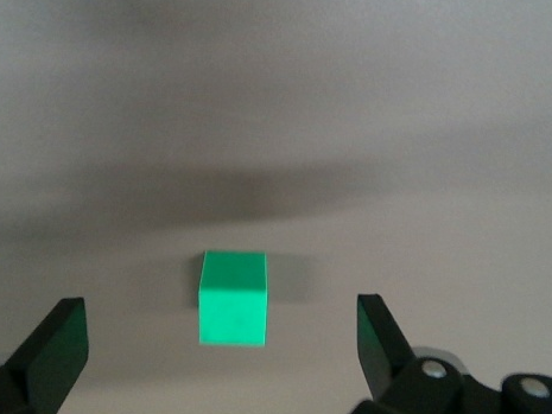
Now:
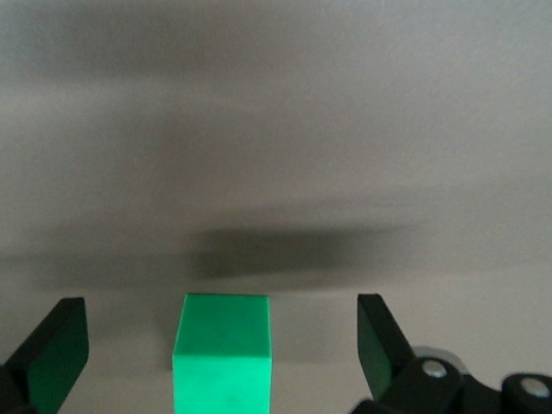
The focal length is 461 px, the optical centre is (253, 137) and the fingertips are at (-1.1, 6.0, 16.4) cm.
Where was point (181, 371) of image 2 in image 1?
[204, 301]
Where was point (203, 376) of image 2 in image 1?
[219, 304]
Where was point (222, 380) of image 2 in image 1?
[233, 307]
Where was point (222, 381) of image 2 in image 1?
[233, 308]
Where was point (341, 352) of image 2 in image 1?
[329, 282]
